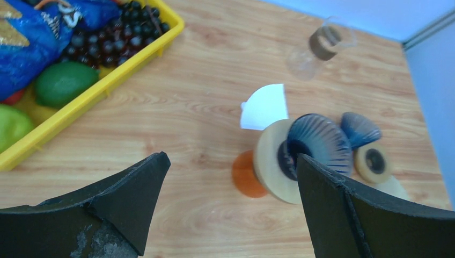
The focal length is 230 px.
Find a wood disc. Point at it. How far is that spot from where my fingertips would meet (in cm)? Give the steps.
Where the fingertips would meet: at (229, 158), depth ≈ 14.9 cm
Wood disc: at (281, 186), depth ≈ 30.2 cm
Ahead = object depth - fingertip depth = 30.2 - 14.9 = 15.3 cm
Right of the fingertips ≈ 6.7 cm
Down from the fingertips ≈ 5.5 cm
Total distance = √(ahead² + right² + down²) = √(15.3² + 6.7² + 5.5²) = 17.6 cm
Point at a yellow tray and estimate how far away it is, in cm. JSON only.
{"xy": [30, 143], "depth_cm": 28.8}
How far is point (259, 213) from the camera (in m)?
0.43
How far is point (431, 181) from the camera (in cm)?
62.1
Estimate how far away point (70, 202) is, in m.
0.07
